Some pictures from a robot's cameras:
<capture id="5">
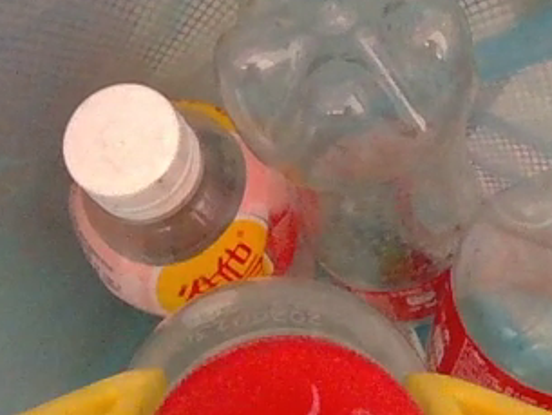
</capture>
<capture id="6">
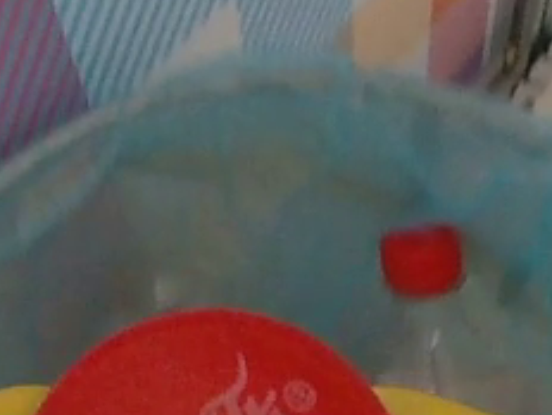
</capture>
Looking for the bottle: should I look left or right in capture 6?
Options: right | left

right

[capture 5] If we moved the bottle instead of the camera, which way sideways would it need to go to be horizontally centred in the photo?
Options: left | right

right

